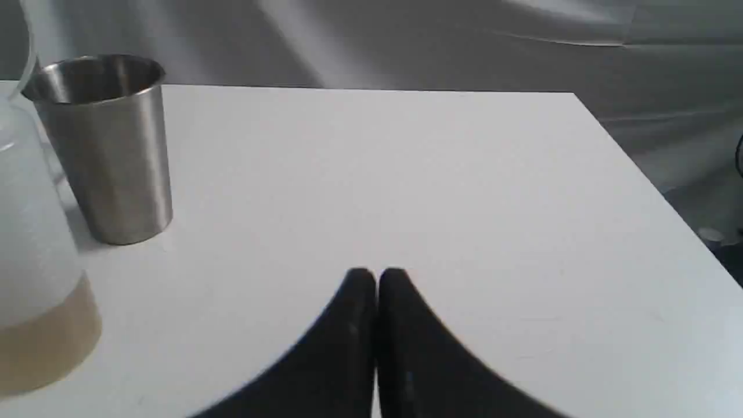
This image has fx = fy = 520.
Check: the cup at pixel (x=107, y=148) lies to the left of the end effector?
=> yes
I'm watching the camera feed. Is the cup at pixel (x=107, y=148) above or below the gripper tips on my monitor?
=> The cup at pixel (x=107, y=148) appears above the gripper tips in the picture.
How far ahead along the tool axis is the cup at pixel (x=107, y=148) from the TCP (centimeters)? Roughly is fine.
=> In the pointing direction, the distance still to close between the jaws and the cup at pixel (x=107, y=148) is 24 cm.
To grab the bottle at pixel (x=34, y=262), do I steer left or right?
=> Horizontally, the bottle at pixel (x=34, y=262) is offset from the gripper to the left.
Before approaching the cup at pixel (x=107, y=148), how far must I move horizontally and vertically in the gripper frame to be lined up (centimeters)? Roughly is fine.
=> To center the cup at pixel (x=107, y=148) on the tool axis, the gripper moves 18 cm to the left and 3 cm down.
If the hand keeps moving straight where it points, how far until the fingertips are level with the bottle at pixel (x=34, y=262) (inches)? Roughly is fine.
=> The fingertips would draw level with the bottle at pixel (x=34, y=262) after a forward move of 5 in.
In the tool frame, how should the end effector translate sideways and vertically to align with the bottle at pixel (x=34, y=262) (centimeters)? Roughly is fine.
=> In the tool frame, pointing the fingers straight at the bottle at pixel (x=34, y=262) calls for a shift of 18 cm to the left and 6 cm down.
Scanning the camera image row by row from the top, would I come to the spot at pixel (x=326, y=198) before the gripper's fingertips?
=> Yes.
